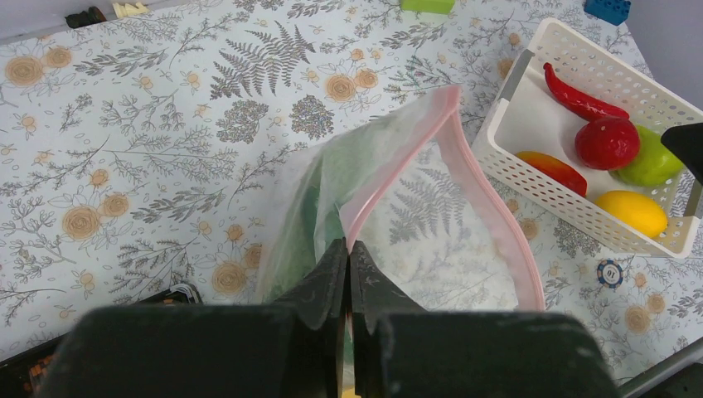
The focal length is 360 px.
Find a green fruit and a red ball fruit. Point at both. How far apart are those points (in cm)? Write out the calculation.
Green fruit: at (655, 166), depth: about 48.0 cm
Red ball fruit: at (606, 138), depth: about 47.0 cm
Gap across the image: about 8.2 cm
Depth gap = 48.0 - 47.0 = 1.0 cm
Straight-line distance = sqrt(gap across the image^2 + depth gap^2) = sqrt(8.2^2 + 1.0^2) = 8.3 cm
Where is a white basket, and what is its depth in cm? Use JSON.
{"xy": [528, 124], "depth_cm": 52.2}
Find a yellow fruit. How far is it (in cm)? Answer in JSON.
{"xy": [628, 205], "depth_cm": 46.0}
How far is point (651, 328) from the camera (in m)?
0.50
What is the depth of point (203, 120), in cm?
45.4
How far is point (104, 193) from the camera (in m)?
0.42
